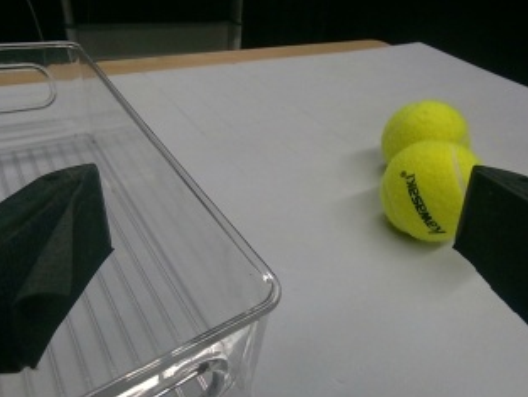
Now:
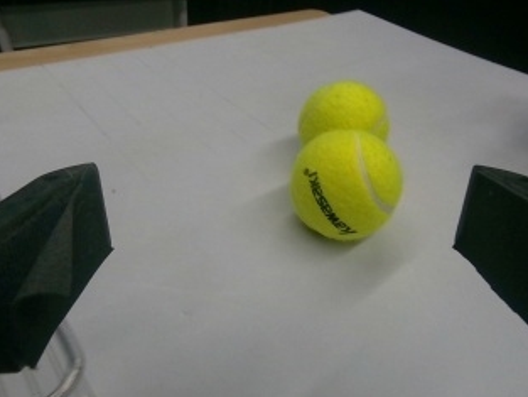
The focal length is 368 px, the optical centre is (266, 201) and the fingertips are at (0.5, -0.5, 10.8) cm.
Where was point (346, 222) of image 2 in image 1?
[438, 221]
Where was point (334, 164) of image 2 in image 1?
[432, 168]
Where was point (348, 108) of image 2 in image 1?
[435, 124]
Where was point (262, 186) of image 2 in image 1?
[347, 190]
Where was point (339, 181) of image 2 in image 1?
[436, 183]
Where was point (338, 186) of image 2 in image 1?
[434, 188]
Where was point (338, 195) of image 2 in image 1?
[434, 196]
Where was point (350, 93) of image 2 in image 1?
[437, 111]
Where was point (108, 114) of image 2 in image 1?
[203, 116]
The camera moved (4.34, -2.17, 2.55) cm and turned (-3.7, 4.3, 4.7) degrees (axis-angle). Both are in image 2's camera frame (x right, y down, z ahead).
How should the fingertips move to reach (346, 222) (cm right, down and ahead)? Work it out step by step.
Same point in image 1: (438, 221)
Lens distortion: small
Without the rotation = (438, 221) rotated by (3.7, -4.3, -4.7) degrees = (405, 184)
Parallax in x = 405 - 346 = 59 px
Pixels from centre = 405 - 266 = 139 px
Depth = (focal length · move right - pixels from centre · move ahead) / parallax = (368 · 4.34 - 139 · 2.55) / 59 = (1597.12 - 354.45) / 59 = 1242.67 / 59 = 21.1 cm
Right of the camera = (x - centre x) · depth / focal length = (346 - 266) · 21.1 / 368 = 4.6 cm
Down from the camera = (y - centre y) · depth / focal length = (222 - 201) · 21.1 / 368 = 1.2 cm
From the fingertips = (right, down, depth) - fingertips = (4.6, 1.2, 21.1) - (0.5, -0.5, 10.8) = (4.1, 1.7, 10.3) cm
Is that point where the fingertips would close? no
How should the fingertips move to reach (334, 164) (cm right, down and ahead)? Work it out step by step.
Same point in image 1: (432, 168)
Lens distortion: small
Without the rotation = (432, 168) rotated by (3.7, -4.3, -4.7) degrees = (397, 133)
Parallax in x = 397 - 334 = 63 px
Pixels from centre = 397 - 266 = 131 px
Depth = (focal length · move right - pixels from centre · move ahead) / parallax = (368 · 4.34 - 131 · 2.55) / 63 = (1597.12 - 334.05) / 63 = 1263.07 / 63 = 20.0 cm
Right of the camera = (x - centre x) · depth / focal length = (334 - 266) · 20.0 / 368 = 3.7 cm
Down from the camera = (y - centre y) · depth / focal length = (164 - 201) · 20.0 / 368 = -2.0 cm
From the fingertips = (right, down, depth) - fingertips = (3.7, -2.0, 20.0) - (0.5, -0.5, 10.8) = (3.2, -1.5, 9.2) cm
Is that point where the fingertips would close? no
